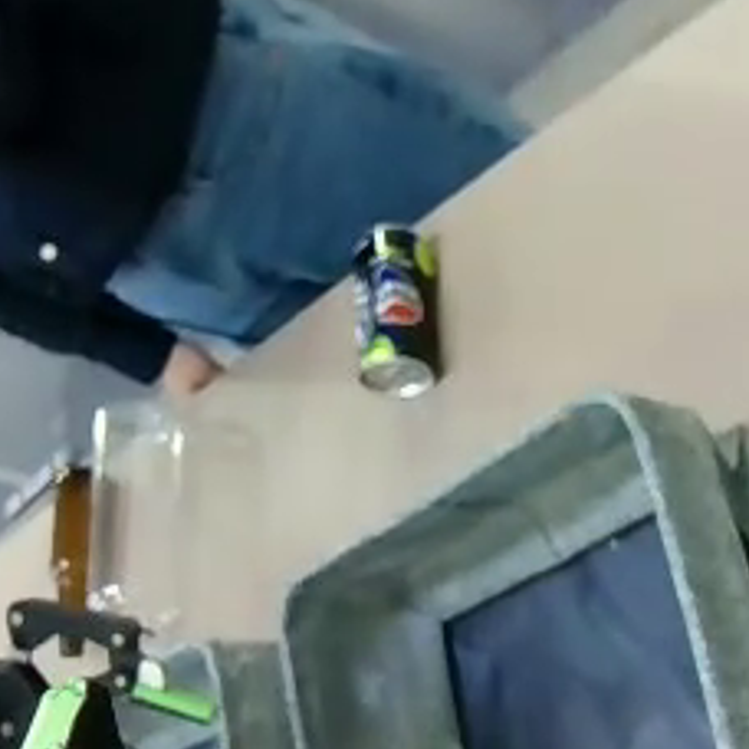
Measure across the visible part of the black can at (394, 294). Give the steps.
Physical span: about 12.1 cm
Edges: (392, 224), (399, 395)
Span in the image = sqrt((399 - 392)^2 + (395 - 224)^2) = 171 px
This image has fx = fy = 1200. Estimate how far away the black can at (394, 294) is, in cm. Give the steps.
Distance from the camera = focal length * physical span / span in the image = 1200 * 12.1 / 171 = 84.9 cm
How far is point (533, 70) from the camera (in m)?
2.27
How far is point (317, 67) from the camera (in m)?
1.01
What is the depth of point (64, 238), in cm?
96.6
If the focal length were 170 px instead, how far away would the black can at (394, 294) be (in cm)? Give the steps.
Distance from the camera = focal length * physical span / span in the image = 170 * 12.1 / 171 = 12.0 cm
